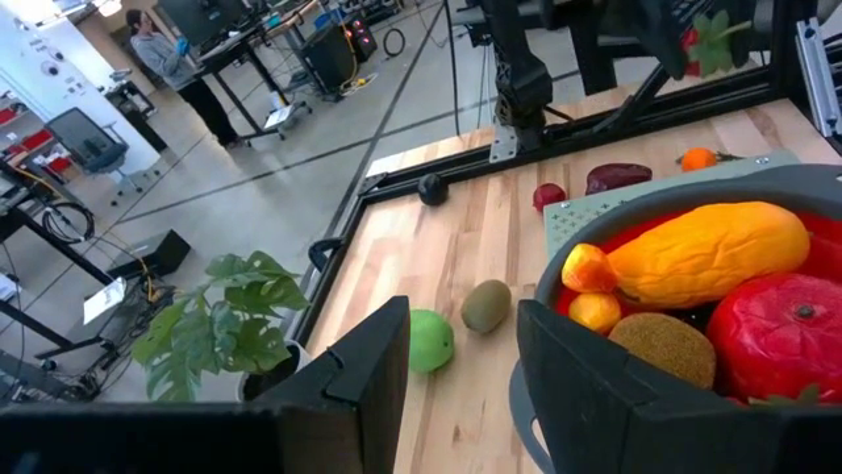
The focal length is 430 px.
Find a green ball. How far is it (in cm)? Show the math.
Pixel: (430, 331)
Opposite edges: (431, 311), (431, 370)
Apparent size = 370 - 311 = 59 px
Real size ≈ 7.0 cm
Distance = focal length * real size / apparent size = 430 * 7.0 / 59 = 51.0 cm
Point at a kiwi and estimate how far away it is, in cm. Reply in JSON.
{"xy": [662, 340], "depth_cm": 22.3}
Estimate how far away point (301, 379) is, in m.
0.065
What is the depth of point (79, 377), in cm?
255.1
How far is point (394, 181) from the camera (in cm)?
90.7
